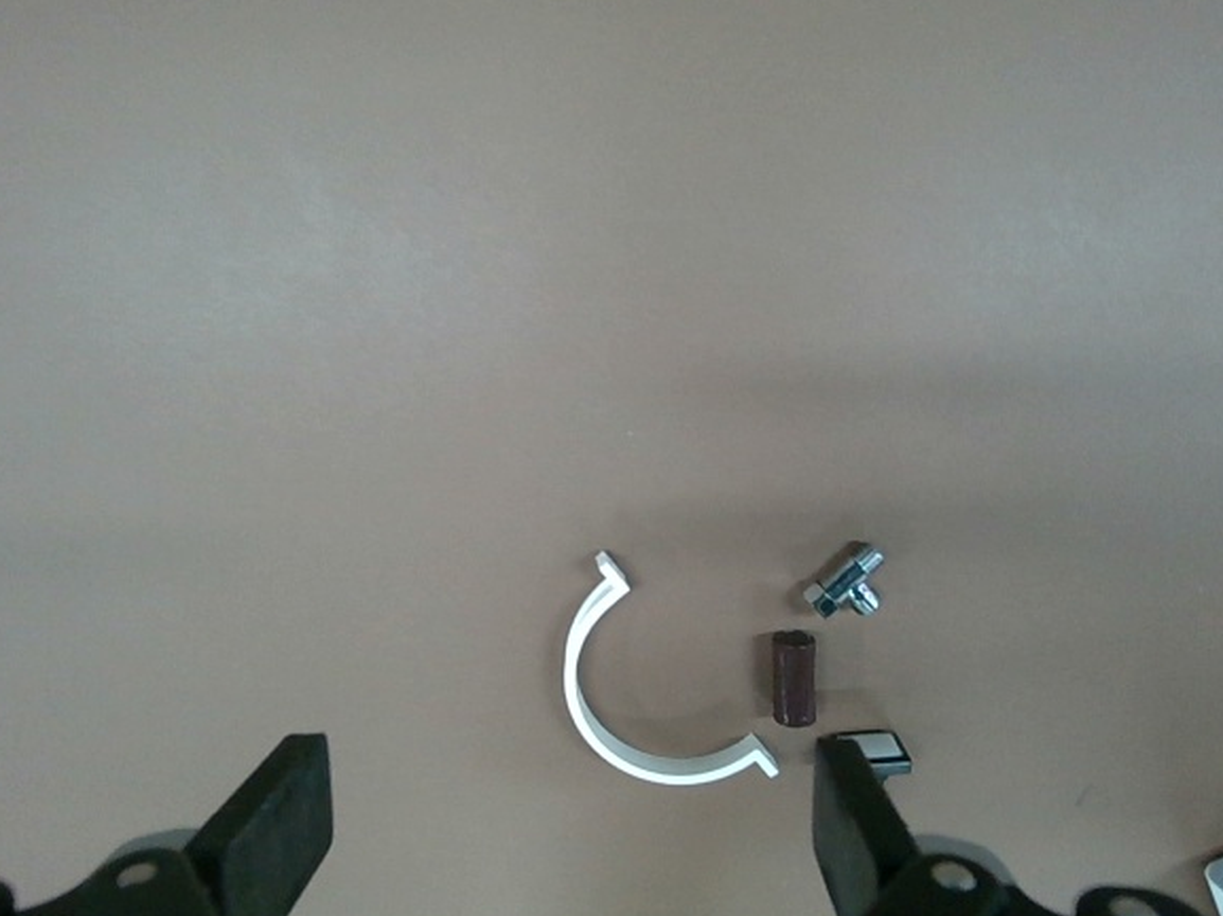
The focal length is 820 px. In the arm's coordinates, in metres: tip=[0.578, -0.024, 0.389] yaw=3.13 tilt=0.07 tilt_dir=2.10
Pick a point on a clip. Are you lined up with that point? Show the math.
Clip: pixel (607, 743)
Where the gripper would land: (587, 480)
Gap right in the image ≈ 0.009 m
Gap up in the image ≈ -0.186 m
Image right, in the arm's axes = (cos(yaw), sin(yaw)) = (cos(3.13), sin(3.13)) = (-1.000, 0.012)
Image up, in the arm's axes = (-sin(yaw), cos(yaw)) = (-0.012, -1.000)
Move = gap right · image right + gap up · image up = 0.009 · (-1.000, 0.012) + (-0.186) · (-0.012, -1.000) = (-0.007, 0.186) m
Goal = tip + move = (0.578, -0.024) + (-0.007, 0.186) = (0.571, 0.162) m
Length of the move = √((-0.007)² + 0.186²) = 0.186 m
Lined up (within 0.02 m)? 0.186 ≥ 0.02, so no
